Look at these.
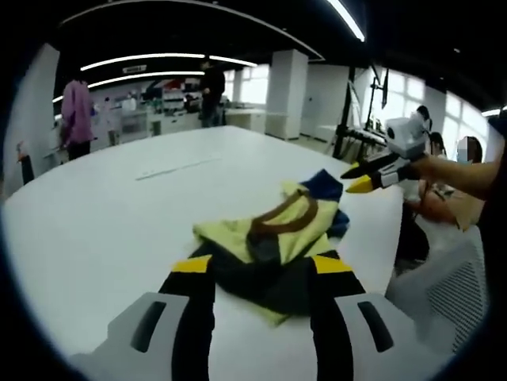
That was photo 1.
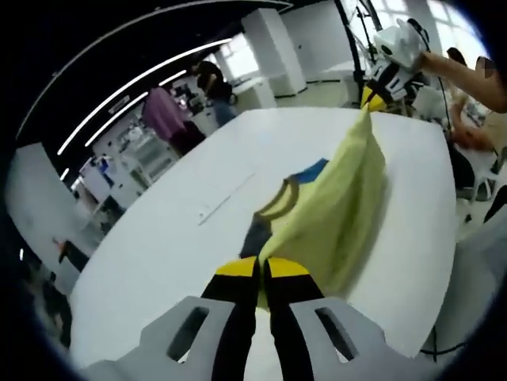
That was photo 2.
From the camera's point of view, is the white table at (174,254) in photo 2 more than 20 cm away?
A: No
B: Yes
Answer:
B: Yes
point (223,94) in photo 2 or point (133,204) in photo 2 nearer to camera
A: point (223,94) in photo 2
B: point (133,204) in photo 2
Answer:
B: point (133,204) in photo 2
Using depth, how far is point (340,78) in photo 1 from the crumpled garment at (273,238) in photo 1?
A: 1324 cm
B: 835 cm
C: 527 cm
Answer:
C: 527 cm
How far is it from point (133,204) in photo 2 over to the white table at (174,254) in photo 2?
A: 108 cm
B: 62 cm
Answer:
B: 62 cm
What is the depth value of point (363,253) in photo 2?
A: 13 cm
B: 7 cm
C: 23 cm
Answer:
C: 23 cm
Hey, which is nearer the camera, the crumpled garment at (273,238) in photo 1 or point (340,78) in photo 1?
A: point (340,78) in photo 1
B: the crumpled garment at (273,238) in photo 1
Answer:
B: the crumpled garment at (273,238) in photo 1
